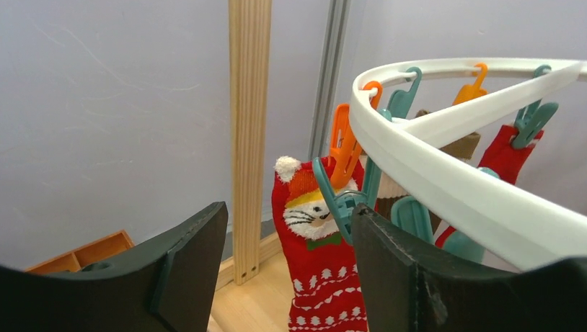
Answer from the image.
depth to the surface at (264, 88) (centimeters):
38.9
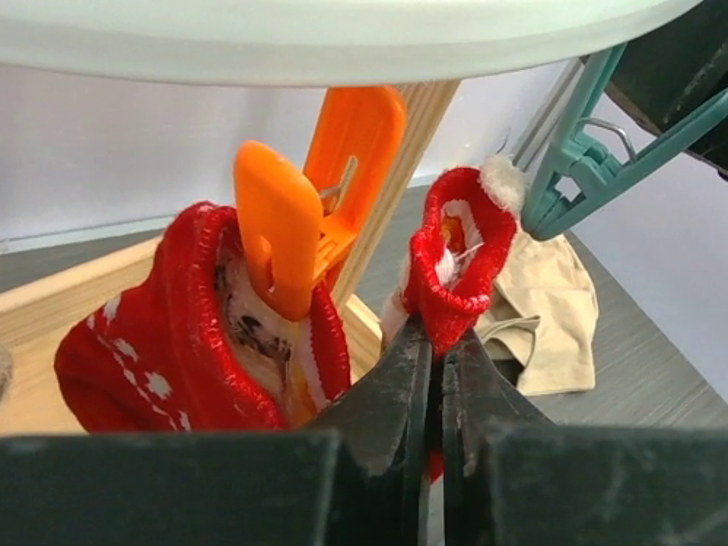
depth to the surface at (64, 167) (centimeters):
55.8
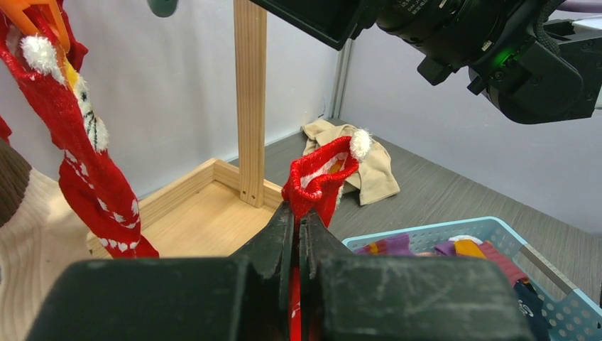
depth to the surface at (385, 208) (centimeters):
63.8
